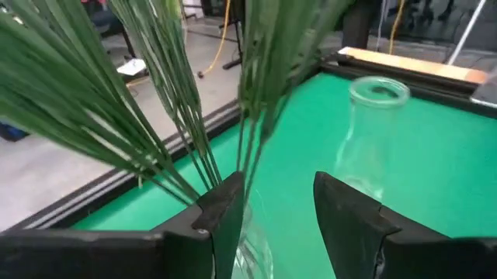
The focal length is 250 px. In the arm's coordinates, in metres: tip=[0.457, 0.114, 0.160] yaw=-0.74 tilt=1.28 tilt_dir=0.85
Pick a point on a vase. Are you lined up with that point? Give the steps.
Vase: pixel (380, 95)
Going straight down, the gripper lands: below the picture
Offset right in the picture: about 0.099 m
Offset up in the picture: about 0.117 m
Picture right, in the arm's axes = (cos(yaw), sin(yaw)) = (cos(-0.74), sin(-0.74)) = (0.738, -0.674)
Picture up, in the arm's axes = (-sin(yaw), cos(yaw)) = (0.674, 0.738)
Move = offset right * picture right + offset up * picture up = 0.099 * (0.738, -0.674) + 0.117 * (0.674, 0.738) = (0.152, 0.020) m
Goal = tip + move = (0.457, 0.114) + (0.152, 0.020) = (0.609, 0.134) m
Length of the move = sqrt(0.152^2 + 0.020^2) = 0.153 m
Lined up (within 0.02 m)? 0.153 >= 0.02, so no
